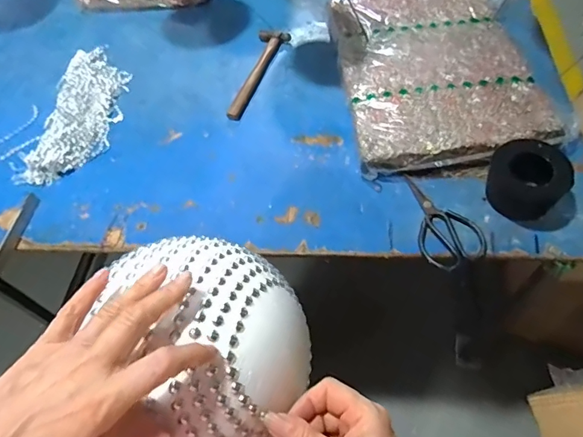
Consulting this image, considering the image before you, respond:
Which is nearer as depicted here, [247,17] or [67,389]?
[67,389]

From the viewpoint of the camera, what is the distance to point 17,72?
3.572 ft

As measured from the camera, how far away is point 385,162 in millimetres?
750

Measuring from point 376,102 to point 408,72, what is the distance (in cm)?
11.1

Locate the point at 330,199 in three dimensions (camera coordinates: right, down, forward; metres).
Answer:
(0.070, -0.034, 0.769)

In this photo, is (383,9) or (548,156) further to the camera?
(383,9)

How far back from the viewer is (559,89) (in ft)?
2.701

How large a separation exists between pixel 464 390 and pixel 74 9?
152.0 cm

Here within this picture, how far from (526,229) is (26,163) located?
0.903 m

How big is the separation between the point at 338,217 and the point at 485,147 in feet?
0.908

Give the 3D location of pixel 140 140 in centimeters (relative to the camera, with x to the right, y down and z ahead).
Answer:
(-30.8, -16.1, 90.5)

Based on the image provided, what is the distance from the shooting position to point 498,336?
1.184m

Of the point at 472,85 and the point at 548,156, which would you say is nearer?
the point at 548,156

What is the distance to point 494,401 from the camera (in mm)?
1231

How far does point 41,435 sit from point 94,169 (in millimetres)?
710

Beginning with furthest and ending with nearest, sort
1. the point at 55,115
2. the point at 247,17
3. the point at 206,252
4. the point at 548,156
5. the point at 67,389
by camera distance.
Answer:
the point at 247,17, the point at 55,115, the point at 548,156, the point at 206,252, the point at 67,389

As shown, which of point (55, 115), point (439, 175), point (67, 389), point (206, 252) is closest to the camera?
point (67, 389)

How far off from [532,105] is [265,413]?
2.380 ft

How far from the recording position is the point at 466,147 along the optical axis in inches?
28.81

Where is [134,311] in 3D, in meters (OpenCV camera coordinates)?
(-0.094, 0.055, 0.273)

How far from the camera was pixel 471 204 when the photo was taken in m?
0.732

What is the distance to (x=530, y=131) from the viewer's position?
741mm

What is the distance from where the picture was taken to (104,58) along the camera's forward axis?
3.459 ft
